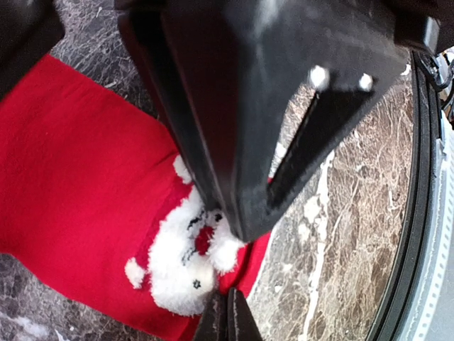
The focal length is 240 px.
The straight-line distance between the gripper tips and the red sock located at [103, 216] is 5.9cm.
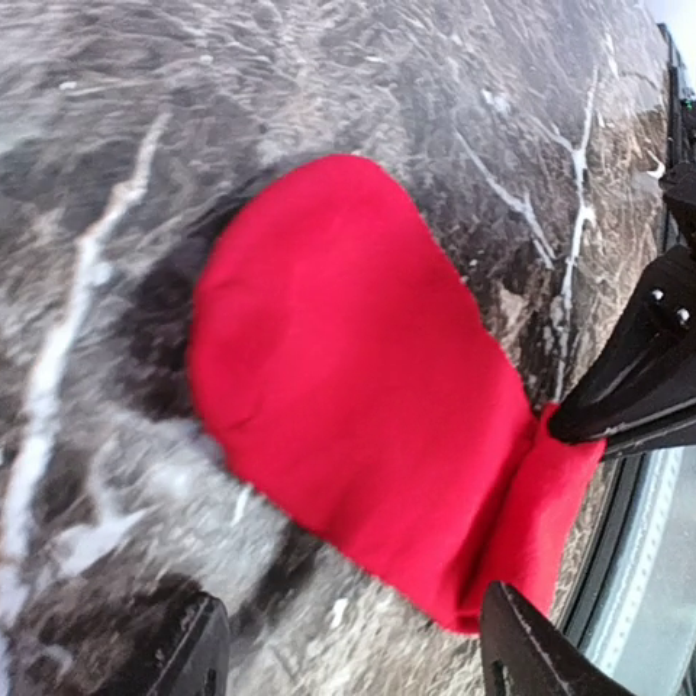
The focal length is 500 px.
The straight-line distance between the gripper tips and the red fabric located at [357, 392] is 4.9cm.
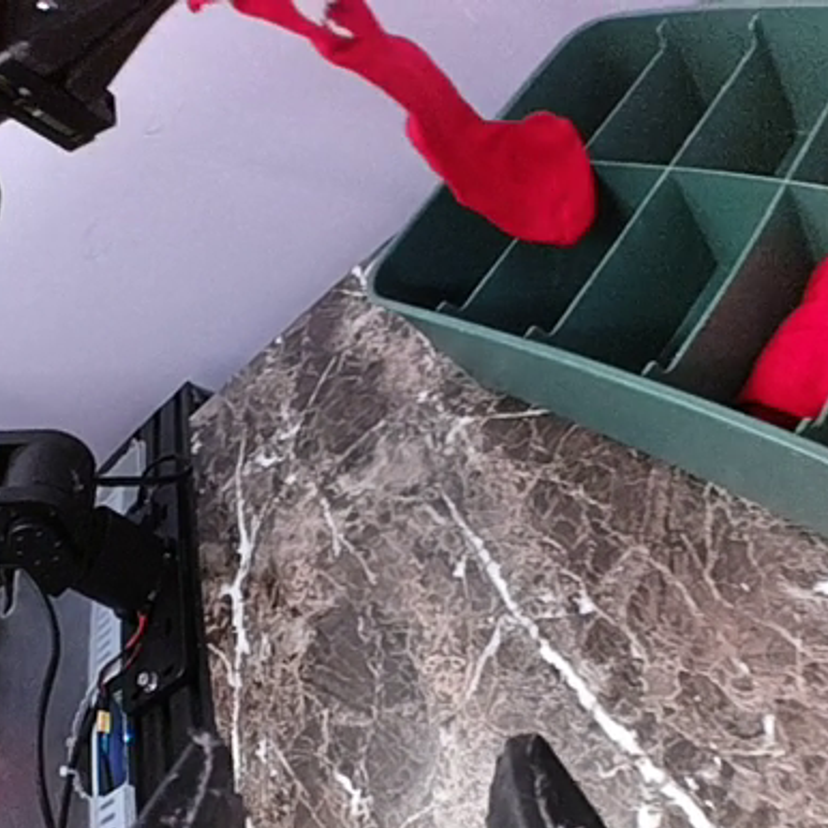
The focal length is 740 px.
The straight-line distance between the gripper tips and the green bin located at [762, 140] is 36.9cm.
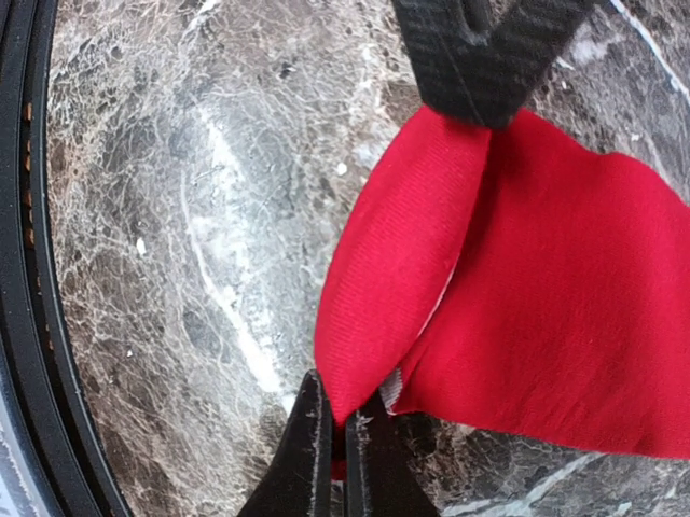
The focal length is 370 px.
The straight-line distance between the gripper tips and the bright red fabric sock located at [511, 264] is 5.1cm.
